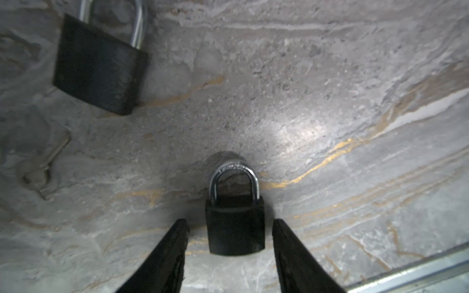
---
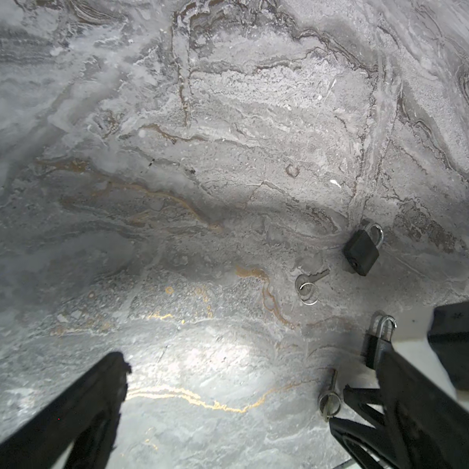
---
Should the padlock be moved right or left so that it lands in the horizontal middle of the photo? left
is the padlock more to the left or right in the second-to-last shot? left
